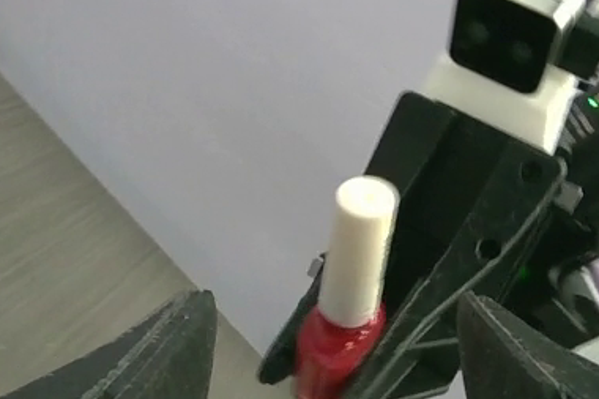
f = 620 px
<question>In gripper-forward terms, how far away is the white cap at x=364, y=199 from the tips?</question>
<answer>0.7 in</answer>
<question>Sideways, where's the white cap at x=364, y=199 compared to the fingertips?</question>
<answer>0.3 in right</answer>
